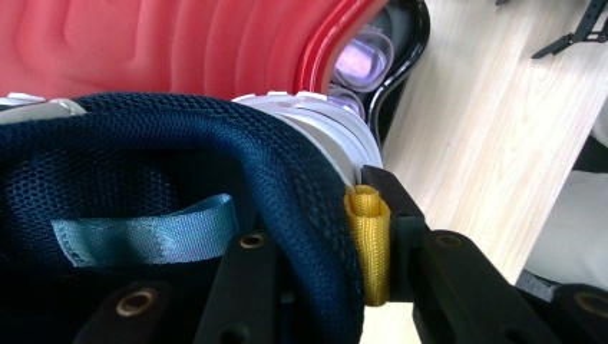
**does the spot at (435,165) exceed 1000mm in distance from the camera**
No.

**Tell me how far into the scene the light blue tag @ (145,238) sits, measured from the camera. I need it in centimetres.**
9.2cm.

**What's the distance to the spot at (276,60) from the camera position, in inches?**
7.4in.

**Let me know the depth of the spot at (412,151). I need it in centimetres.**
46.6cm.

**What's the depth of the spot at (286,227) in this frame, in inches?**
2.8in.

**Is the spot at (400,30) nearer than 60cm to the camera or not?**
Yes.

